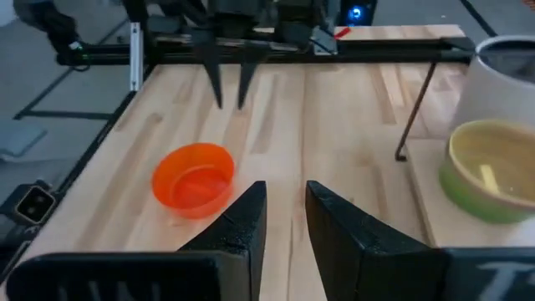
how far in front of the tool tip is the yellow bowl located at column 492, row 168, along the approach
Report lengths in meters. 0.214 meters
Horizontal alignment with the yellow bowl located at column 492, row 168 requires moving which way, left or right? right
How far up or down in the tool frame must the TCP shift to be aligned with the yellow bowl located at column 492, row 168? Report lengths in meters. down 0.083 meters
